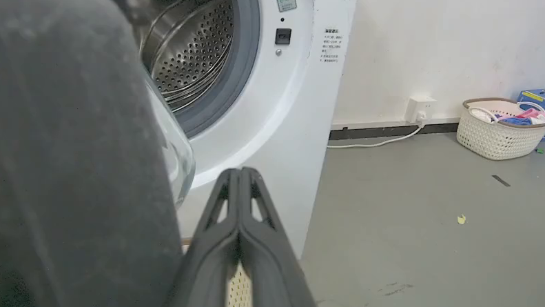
[request] Which is nearest the camera out of the spot at [393, 155] and the spot at [286, 20]?
[reply] The spot at [286, 20].
[request] Which is nearest the camera out of the spot at [493, 300] and the spot at [496, 165]?
[reply] The spot at [493, 300].
[request] Which is nearest the camera out of the spot at [502, 25] and the spot at [223, 92]?
[reply] The spot at [223, 92].
[request] How far is the spot at [501, 171] from me, looking through this camera? A rough figure will do. Don't use digits.
[reply] One thousand one hundred ninety-five millimetres.
[request] Give an estimate of the distance between the spot at [496, 165] and the spot at [223, 92]. A rough figure will do. Don't use digits.
[reply] One thousand one hundred thirty-six millimetres.
